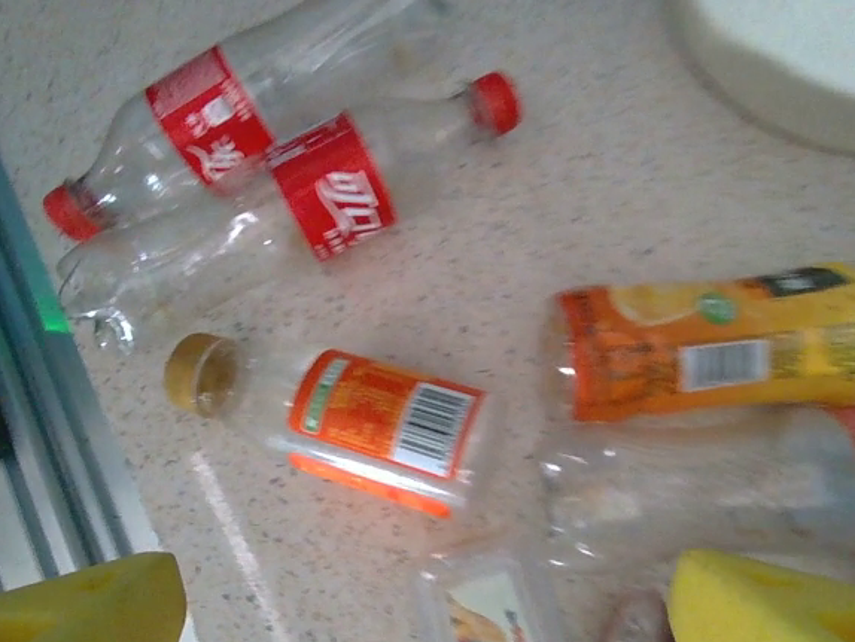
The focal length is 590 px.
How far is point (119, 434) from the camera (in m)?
0.313
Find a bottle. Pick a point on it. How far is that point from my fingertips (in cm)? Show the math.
Where the fingertips would meet: at (425, 580), depth ≈ 9.3 cm
Bottle: at (335, 185), depth ≈ 26.7 cm
Ahead = object depth − fingertip depth = 26.7 − 9.3 = 17.4 cm
Right of the fingertips ≈ -3.8 cm
Down from the fingertips ≈ -11.6 cm
Total distance = √(ahead² + right² + down²) = √(17.4² + (-3.8)² + (-11.6)²) = 21.3 cm
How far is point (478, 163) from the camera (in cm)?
32.6
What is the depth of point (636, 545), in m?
0.233
